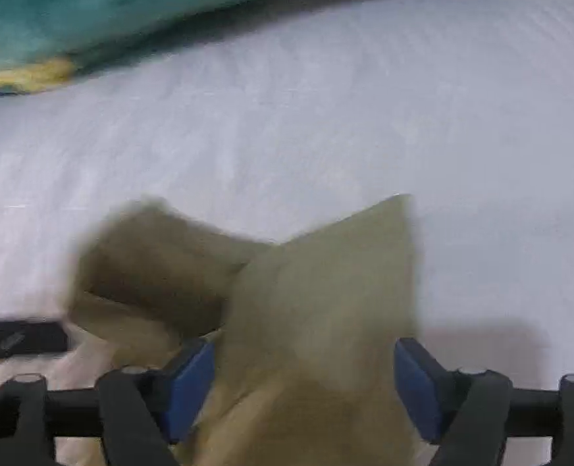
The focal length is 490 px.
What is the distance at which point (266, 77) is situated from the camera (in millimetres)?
419

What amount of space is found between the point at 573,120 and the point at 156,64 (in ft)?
1.31

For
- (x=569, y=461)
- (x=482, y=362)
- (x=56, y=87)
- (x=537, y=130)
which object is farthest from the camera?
(x=56, y=87)

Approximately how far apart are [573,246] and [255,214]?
214 mm

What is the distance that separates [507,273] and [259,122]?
0.745 ft

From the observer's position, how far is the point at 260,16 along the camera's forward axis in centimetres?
47.0

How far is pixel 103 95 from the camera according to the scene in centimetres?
48.3

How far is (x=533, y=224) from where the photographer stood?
0.923 ft

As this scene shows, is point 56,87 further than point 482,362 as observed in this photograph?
Yes

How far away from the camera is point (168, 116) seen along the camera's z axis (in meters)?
0.43

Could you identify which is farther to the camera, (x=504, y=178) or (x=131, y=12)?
(x=131, y=12)

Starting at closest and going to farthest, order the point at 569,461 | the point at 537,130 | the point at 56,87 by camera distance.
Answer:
the point at 569,461, the point at 537,130, the point at 56,87

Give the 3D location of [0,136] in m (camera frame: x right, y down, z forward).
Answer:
(-0.349, -0.117, 0.514)

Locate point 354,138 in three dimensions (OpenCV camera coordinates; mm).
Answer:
(49, -70, 355)

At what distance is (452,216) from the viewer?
30.0 centimetres

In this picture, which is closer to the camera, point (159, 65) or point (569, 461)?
point (569, 461)

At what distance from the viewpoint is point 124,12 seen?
0.42 m

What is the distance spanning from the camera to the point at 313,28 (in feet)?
1.44

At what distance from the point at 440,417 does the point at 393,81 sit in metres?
0.33

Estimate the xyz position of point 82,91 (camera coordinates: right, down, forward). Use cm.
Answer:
(-23.1, -15.8, 50.2)

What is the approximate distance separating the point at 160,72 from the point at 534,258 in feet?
1.28

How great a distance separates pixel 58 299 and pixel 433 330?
11.05 inches

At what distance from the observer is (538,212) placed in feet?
0.93
